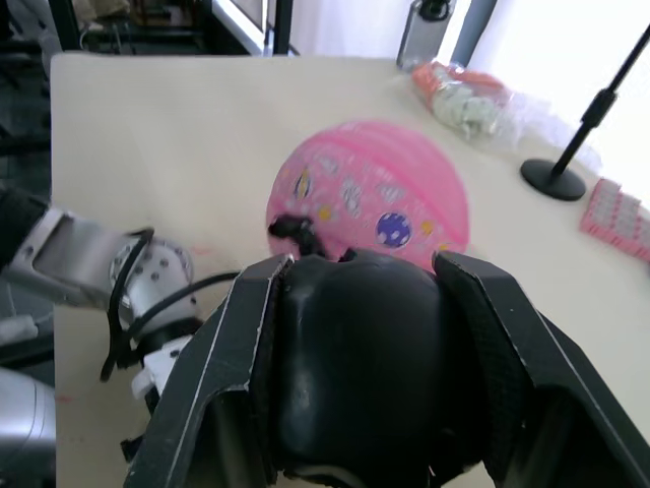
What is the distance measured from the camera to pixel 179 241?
416 mm

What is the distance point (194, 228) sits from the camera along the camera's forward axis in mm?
434

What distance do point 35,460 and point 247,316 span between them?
1.706ft

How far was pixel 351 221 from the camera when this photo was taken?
0.28 m

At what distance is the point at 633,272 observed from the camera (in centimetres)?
51.1

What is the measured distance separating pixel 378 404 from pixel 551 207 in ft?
2.03

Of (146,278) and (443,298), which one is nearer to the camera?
(443,298)

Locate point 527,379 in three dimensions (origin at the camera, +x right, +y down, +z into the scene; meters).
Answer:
(0.029, 0.020, 0.058)

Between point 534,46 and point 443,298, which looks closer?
point 443,298

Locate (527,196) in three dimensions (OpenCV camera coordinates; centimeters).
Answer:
(29.8, -6.7, 59.5)

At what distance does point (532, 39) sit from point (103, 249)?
0.96 metres

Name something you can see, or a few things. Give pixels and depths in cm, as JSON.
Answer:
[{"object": "black handle", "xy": [355, 356], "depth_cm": 6.8}]

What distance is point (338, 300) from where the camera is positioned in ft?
0.24

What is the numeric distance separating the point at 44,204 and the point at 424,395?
296 millimetres

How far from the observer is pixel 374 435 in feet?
0.21

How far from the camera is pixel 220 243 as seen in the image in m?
0.42

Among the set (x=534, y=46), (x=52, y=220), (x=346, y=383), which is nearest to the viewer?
(x=346, y=383)

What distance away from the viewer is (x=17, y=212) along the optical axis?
0.826ft
